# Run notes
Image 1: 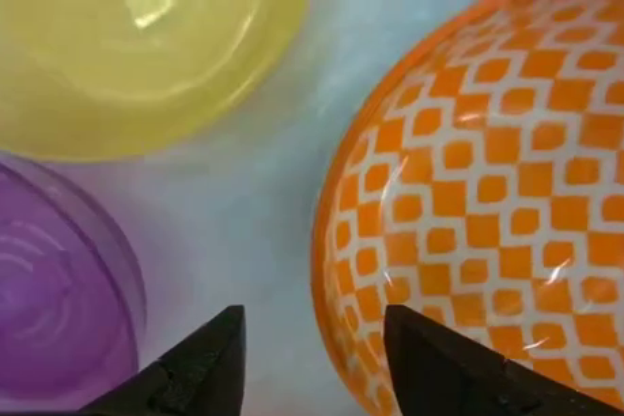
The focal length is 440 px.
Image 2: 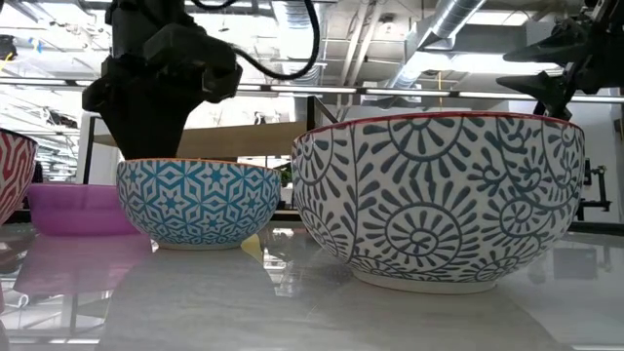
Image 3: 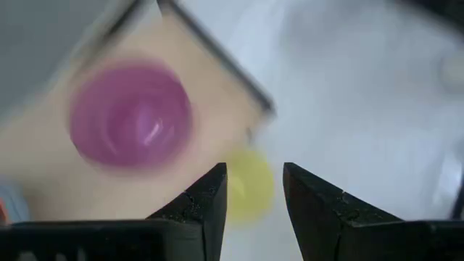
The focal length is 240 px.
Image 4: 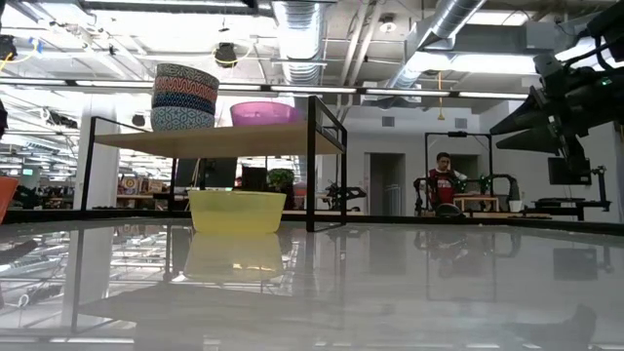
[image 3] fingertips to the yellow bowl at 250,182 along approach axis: 32.3 centimetres.
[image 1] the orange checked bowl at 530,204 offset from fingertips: 7.3 centimetres right, then 2.0 centimetres up, then 4.4 centimetres forward.
